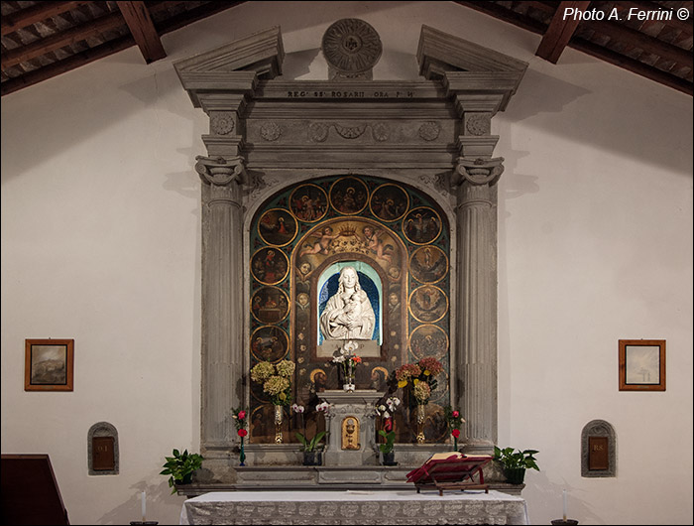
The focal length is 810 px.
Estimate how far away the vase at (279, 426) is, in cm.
843.0
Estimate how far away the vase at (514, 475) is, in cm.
802.3
